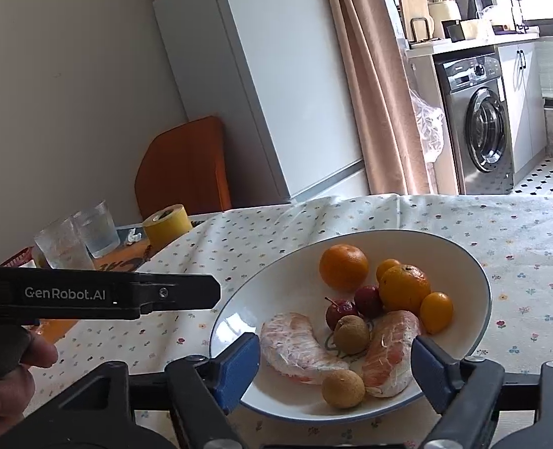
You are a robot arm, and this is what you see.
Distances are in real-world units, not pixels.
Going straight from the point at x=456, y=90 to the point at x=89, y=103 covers 1.51 metres.
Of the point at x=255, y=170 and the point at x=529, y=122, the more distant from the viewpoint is the point at x=529, y=122.
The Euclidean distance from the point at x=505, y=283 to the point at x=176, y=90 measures 1.41 metres.
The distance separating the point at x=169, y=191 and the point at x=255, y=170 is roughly 0.34 metres.
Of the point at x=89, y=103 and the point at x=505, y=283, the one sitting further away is the point at x=89, y=103.
